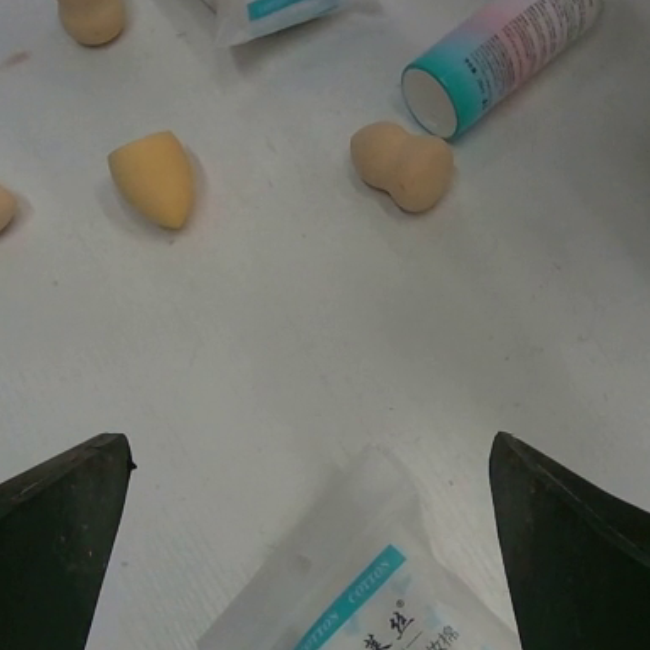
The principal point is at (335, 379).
### Express the location of the bottle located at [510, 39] relative to the camera as a 3D vector in cm, with the axes being x right, y down, z forward.
(8.9, -17.3, 33.6)

